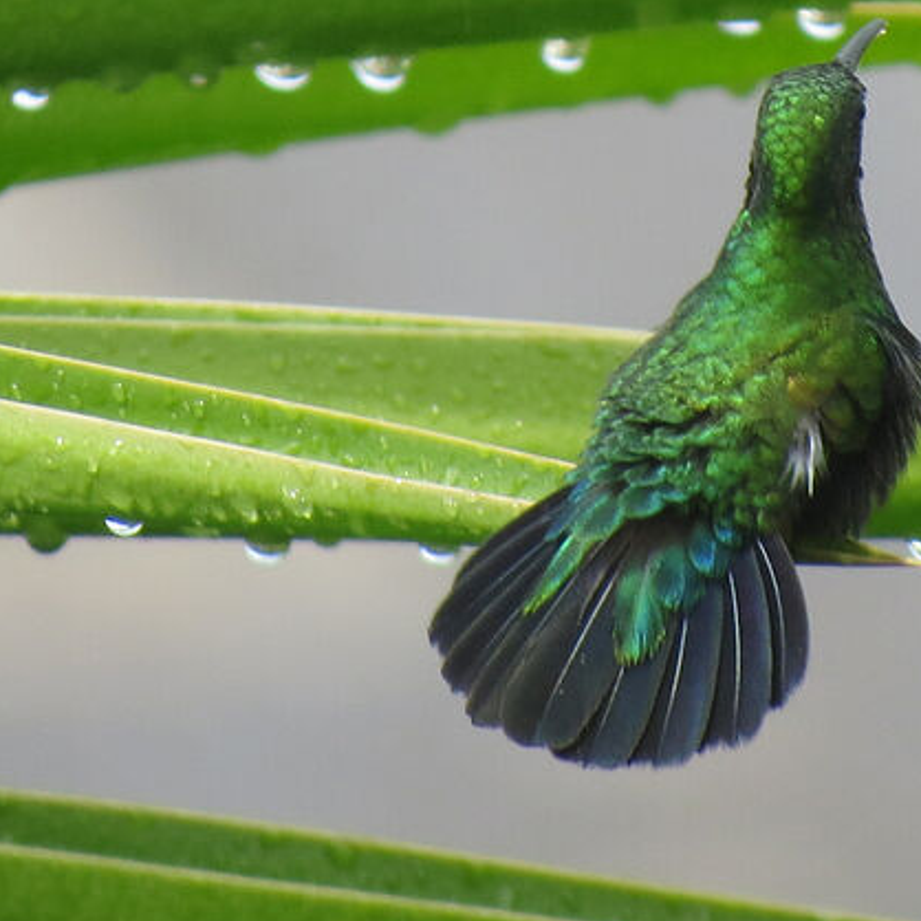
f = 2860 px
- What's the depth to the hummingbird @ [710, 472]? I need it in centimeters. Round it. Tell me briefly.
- Estimated at 37 cm.
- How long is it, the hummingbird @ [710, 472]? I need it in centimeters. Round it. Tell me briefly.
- Roughly 10 cm at its longest.
